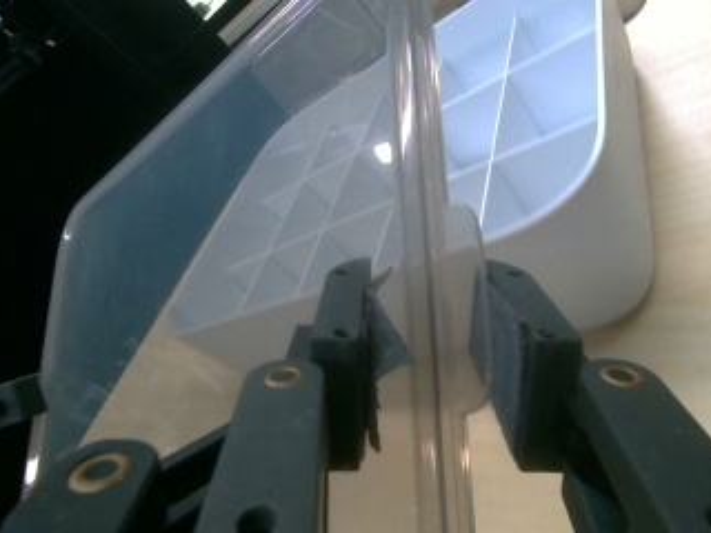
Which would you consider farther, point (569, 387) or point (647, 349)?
point (647, 349)

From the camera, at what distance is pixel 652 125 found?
0.834 ft

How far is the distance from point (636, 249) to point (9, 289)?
5.084ft

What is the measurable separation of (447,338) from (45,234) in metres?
1.545

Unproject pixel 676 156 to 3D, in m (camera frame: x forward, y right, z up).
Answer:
(0.233, 0.162, 0.055)

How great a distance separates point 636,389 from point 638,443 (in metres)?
0.012

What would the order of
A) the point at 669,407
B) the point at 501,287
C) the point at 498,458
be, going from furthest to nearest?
the point at 498,458 → the point at 501,287 → the point at 669,407

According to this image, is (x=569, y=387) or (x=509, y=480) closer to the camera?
(x=569, y=387)

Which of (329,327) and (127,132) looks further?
(127,132)

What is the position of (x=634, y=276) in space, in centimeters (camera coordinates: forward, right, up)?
(19.4, 11.6, -0.4)

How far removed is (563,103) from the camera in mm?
300

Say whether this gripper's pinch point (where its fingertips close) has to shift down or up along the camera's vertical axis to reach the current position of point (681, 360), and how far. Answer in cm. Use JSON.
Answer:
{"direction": "down", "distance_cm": 3.0}

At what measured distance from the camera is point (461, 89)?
369 millimetres

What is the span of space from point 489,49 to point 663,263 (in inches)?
8.48

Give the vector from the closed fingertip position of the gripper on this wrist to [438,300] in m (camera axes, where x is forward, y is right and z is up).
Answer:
(-0.022, 0.001, 0.000)

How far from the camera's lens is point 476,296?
0.090 meters

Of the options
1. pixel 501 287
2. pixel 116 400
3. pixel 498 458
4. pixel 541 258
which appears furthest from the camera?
pixel 116 400

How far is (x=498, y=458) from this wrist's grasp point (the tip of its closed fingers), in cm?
13.3

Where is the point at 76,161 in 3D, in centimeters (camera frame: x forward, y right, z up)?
(139.4, -78.3, 29.8)

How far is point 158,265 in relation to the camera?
252 mm

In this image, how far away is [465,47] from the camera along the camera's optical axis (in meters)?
0.358

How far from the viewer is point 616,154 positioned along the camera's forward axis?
0.178m

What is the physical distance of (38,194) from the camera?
1.357 m

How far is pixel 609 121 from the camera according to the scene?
178mm

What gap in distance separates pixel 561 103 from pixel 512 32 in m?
0.067

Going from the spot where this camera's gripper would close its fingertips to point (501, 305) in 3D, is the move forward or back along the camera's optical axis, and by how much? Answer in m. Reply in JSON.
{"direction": "back", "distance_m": 0.030}

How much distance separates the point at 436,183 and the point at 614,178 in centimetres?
11.3
